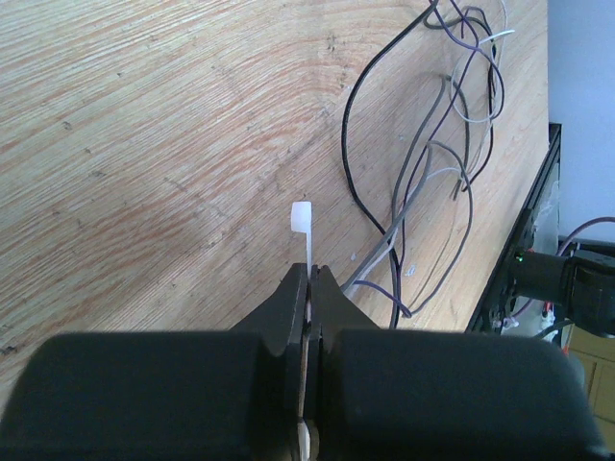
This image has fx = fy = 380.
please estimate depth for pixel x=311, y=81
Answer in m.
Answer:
The camera is 0.191 m from pixel x=311, y=81.
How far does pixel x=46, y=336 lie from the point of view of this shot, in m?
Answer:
I'd estimate 0.120 m.
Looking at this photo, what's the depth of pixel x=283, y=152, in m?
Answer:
That's 0.184 m.
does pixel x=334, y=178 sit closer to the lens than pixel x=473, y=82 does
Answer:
yes
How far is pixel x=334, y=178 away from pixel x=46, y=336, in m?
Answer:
Somewhere around 0.153 m.
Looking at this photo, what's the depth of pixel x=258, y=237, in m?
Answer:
The depth is 0.180 m.
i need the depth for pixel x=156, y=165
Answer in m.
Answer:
Somewhere near 0.138 m.
